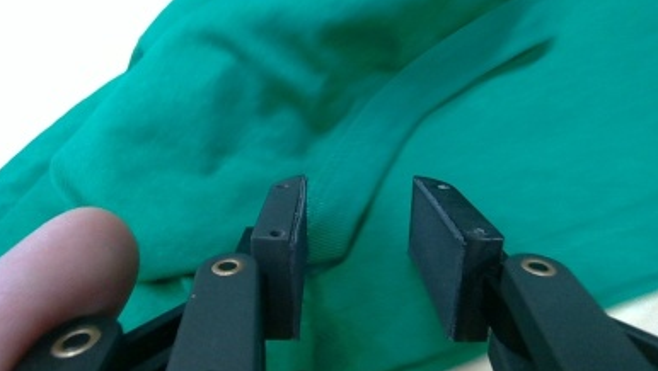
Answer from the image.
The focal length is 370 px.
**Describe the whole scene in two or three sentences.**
A green cloth, bunched up in places and with a ribbed band running across it, covers most of a whitish surface. Two dark gripper jaws with brass-coloured ringed joints reach in from the bottom with a gap between them. A person's fingertip, slightly blurry, shows at the lower left.

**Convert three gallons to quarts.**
12 quarts.

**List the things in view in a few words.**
Green fabric, black gripper jaws, a fingertip, pale surface.

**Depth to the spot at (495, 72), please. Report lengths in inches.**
Around 4.8 inches.

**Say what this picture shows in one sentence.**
A black two-jawed gripper is held open over a crumpled piece of green fabric lying on a pale surface.

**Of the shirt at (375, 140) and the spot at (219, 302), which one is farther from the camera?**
It's the shirt at (375, 140).

